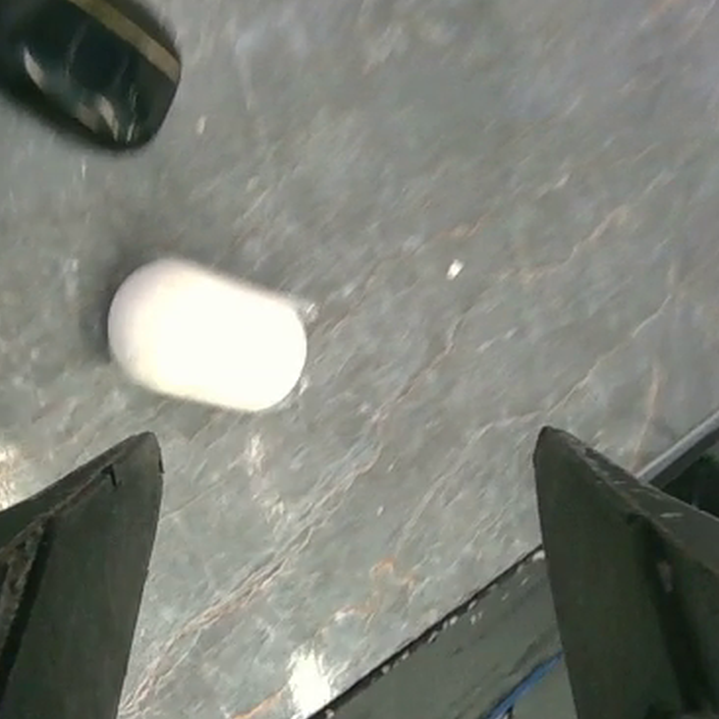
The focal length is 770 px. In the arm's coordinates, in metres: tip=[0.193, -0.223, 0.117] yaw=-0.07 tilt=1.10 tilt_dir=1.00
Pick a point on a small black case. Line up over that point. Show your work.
Small black case: at (63, 40)
Going straight down, the gripper lands at: (100, 426)
Gap right in the picture ≈ -0.023 m
Gap up in the picture ≈ 0.101 m
Picture right, in the arm's axes = (cos(yaw), sin(yaw)) = (cos(-0.07), sin(-0.07)) = (0.998, -0.070)
Picture up, in the arm's axes = (-sin(yaw), cos(yaw)) = (0.070, 0.998)
Move = gap right × picture right + gap up × picture up = -0.023 × (0.998, -0.070) + 0.101 × (0.070, 0.998) = (-0.016, 0.102) m
Target = tip + move = (0.193, -0.223) + (-0.016, 0.102) = (0.177, -0.121) m
Distance to move = √((-0.016)² + 0.102²) = 0.103 m
Lined up already (within 0.02 m)? 0.103 ≥ 0.02, so no
